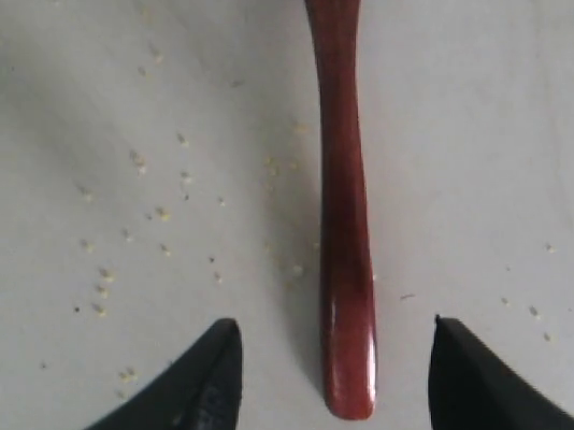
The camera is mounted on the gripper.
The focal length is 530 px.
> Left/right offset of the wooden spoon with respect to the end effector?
left by 0.1 cm
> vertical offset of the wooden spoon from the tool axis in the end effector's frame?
up by 7.5 cm
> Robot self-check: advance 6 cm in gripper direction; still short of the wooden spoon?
no
